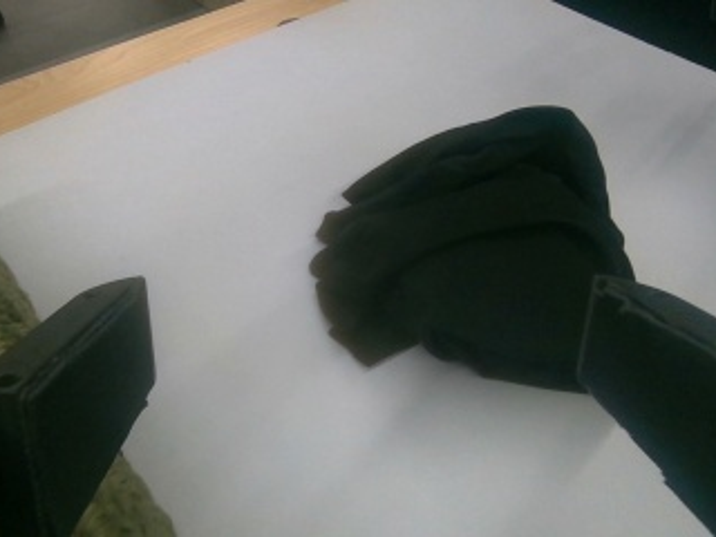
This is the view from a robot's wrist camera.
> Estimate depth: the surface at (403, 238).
about 25.0 cm
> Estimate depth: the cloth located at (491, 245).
about 24.3 cm
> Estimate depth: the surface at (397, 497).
about 22.4 cm
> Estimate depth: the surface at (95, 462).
about 6.9 cm
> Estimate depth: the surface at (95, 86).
about 40.2 cm
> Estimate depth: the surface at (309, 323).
about 27.4 cm
